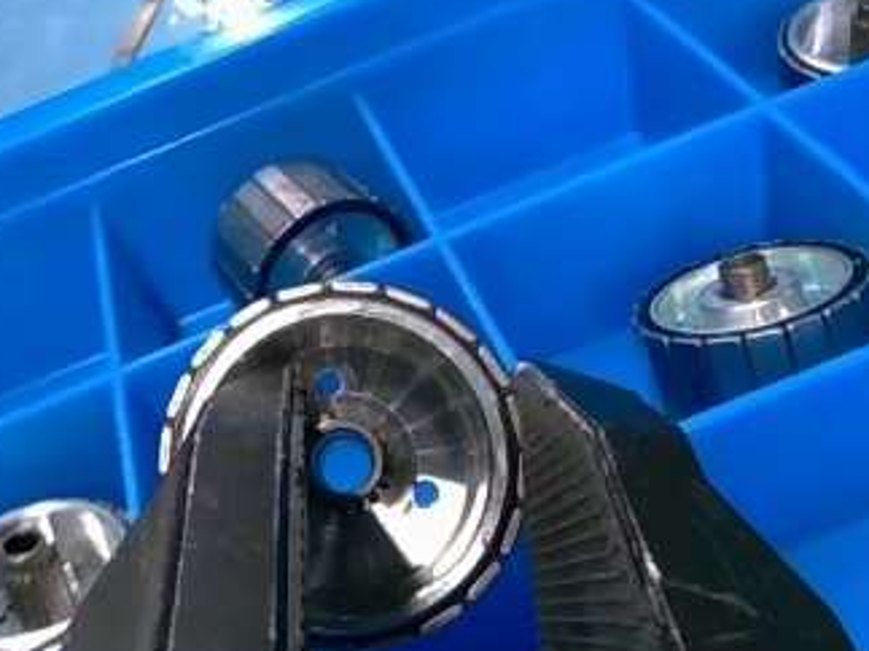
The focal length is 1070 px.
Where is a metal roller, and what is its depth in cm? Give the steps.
Pixel: (415, 464)
Endpoints: (238, 315), (485, 585)
Apparent size = √((485 - 238)² + (585 - 315)²) = 366 px
Physical size ≈ 3.7 cm
Distance from the camera = focal length × physical size / apparent size = 1070 × 3.7 / 366 = 10.8 cm
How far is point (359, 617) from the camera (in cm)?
10.3
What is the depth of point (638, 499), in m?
0.074
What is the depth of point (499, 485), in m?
0.105
